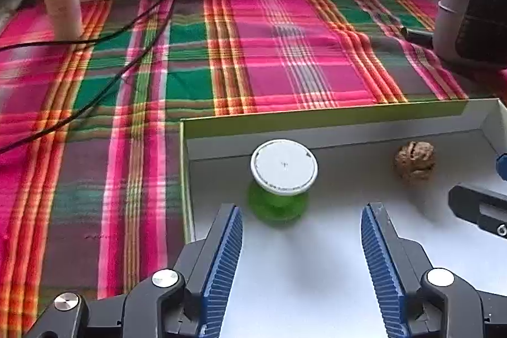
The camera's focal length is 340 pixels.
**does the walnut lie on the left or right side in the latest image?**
Right

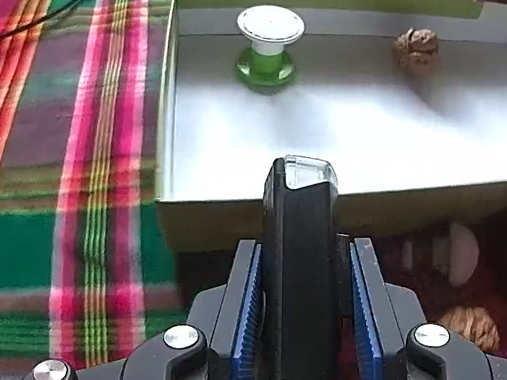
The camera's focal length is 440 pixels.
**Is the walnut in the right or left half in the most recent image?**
Right

